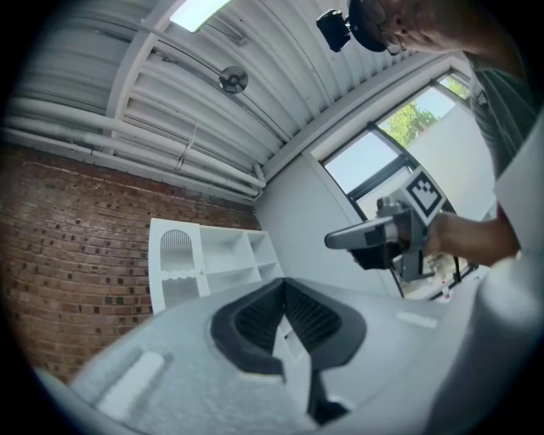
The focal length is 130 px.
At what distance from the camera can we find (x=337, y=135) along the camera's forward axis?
1.35m

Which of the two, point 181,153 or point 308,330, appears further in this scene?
point 181,153

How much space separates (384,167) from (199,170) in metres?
1.97

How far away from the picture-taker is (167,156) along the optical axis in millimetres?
845

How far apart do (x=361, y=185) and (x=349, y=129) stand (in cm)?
74.4

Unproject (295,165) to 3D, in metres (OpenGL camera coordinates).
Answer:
(0.236, 0.664, -1.603)

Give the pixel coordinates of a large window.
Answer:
[374,158]

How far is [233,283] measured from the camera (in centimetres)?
97.2

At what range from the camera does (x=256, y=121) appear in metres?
1.24

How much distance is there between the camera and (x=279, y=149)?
65.74 inches

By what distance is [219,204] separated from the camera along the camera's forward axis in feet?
4.79

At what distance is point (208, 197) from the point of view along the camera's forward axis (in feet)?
4.54

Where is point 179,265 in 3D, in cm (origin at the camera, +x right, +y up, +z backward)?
(-52.2, -26.6, -56.6)

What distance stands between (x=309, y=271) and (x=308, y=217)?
1.895 ft

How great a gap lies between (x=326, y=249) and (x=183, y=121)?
1927 mm

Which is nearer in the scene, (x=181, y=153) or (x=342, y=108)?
(x=181, y=153)

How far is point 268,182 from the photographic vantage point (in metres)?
1.84

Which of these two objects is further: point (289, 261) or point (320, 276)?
point (289, 261)
